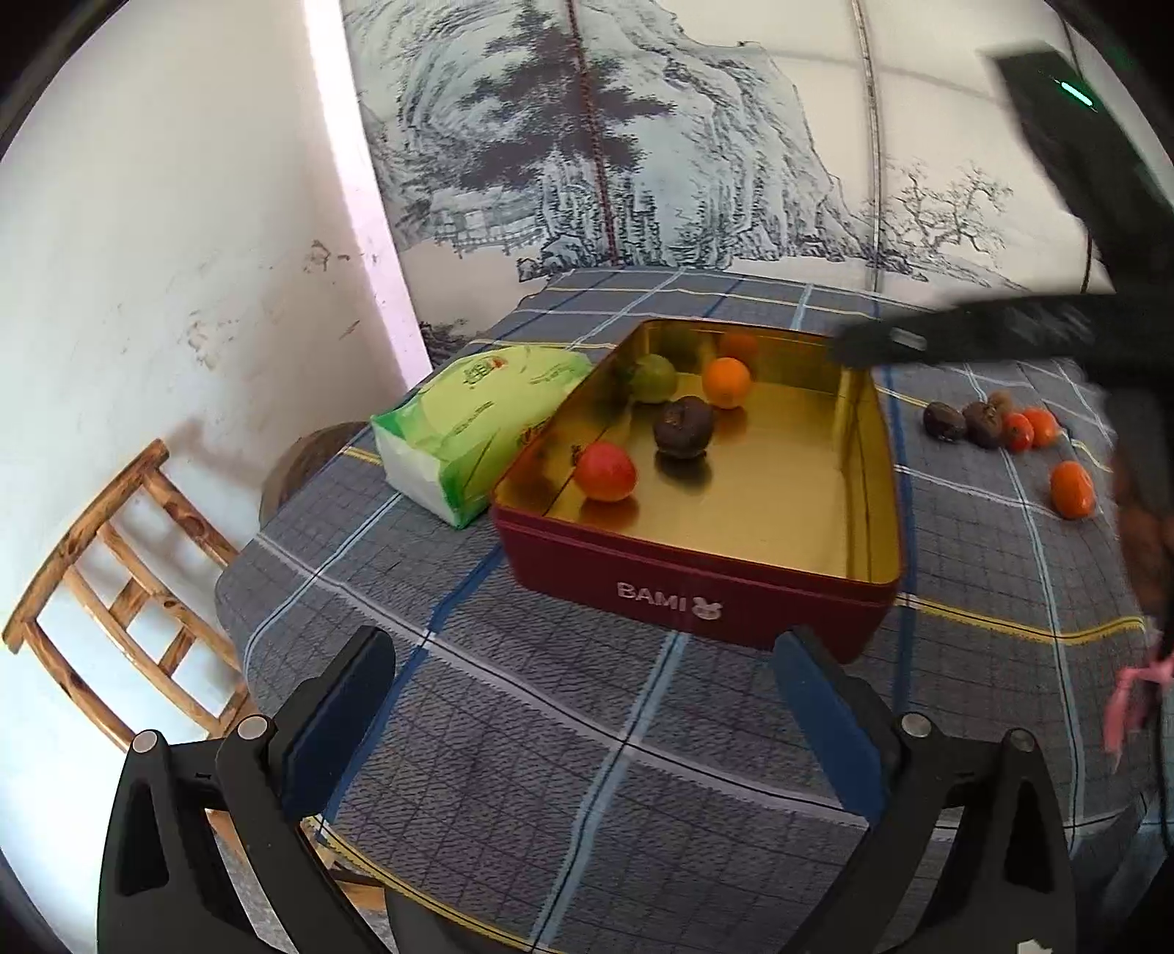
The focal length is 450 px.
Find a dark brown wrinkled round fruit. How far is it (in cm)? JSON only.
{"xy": [682, 432], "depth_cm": 26.0}
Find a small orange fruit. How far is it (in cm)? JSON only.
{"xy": [727, 382], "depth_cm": 29.3}
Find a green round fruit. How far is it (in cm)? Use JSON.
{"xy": [654, 379], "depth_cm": 31.0}
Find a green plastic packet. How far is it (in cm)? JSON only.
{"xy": [446, 445], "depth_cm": 23.4}
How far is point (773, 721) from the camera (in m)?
0.147
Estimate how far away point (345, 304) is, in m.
0.854
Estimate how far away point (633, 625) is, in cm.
19.3
